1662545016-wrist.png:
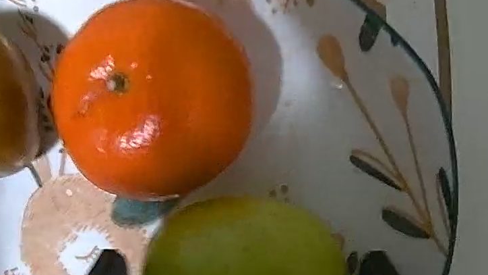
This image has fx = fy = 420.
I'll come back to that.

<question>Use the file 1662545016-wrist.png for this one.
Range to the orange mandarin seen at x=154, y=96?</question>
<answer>104 mm.</answer>
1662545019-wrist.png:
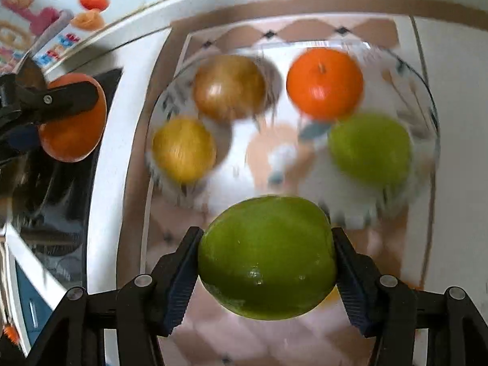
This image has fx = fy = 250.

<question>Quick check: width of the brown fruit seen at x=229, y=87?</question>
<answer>63 mm.</answer>
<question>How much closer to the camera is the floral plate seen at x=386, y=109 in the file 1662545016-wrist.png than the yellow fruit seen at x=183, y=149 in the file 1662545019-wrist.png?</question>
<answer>68 mm.</answer>
